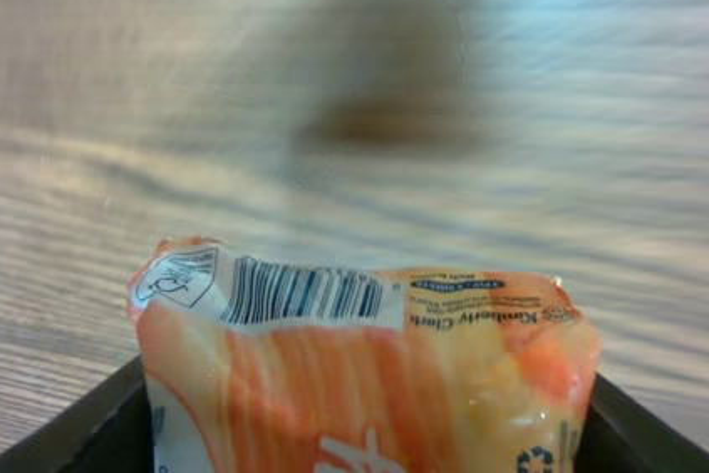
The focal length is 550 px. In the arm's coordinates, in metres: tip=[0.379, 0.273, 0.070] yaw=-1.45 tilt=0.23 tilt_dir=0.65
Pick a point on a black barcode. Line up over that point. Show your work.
Black barcode: at (307, 294)
Spot straight below the gripper: (386, 226)
Error right in the image ~ -0.003 m
Error up in the image ~ 0.024 m, after correcting for the viewing angle (in raw pixels, the point is below the landing spot)
Image right, in the arm's axes = (cos(yaw), sin(yaw)) = (cos(-1.45), sin(-1.45)) = (0.121, -0.993)
Image up, in the arm's axes = (-sin(yaw), cos(yaw)) = (0.993, 0.121)
Move = error right * image right + error up * image up = -0.003 * (0.121, -0.993) + 0.024 * (0.993, 0.121) = (0.023, 0.006) m
Target = tip + move = (0.379, 0.273) + (0.023, 0.006) = (0.402, 0.279) m
Distance to move = sqrt(0.023**2 + 0.006**2) = 0.024 m
Already lined up (within 0.02 m)? 0.024 >= 0.02, so no
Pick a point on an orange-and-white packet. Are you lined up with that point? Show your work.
Orange-and-white packet: at (379, 371)
Spot straight below the gripper: (386, 226)
Error right in the image ~ 0.006 m
Error up in the image ~ 0.018 m, after correcting for the viewing angle (in raw pixels, the point is below the landing spot)
Image right, in the arm's axes = (cos(yaw), sin(yaw)) = (cos(-1.45), sin(-1.45)) = (0.121, -0.993)
Image up, in the arm's axes = (-sin(yaw), cos(yaw)) = (0.993, 0.121)
Move = error right * image right + error up * image up = 0.006 * (0.121, -0.993) + 0.018 * (0.993, 0.121) = (0.019, -0.004) m
Target = tip + move = (0.379, 0.273) + (0.019, -0.004) = (0.398, 0.269) m
Distance to move = sqrt(0.019**2 + (-0.004)**2) = 0.019 m
Lined up (within 0.02 m)? 0.019 < 0.02, so yes
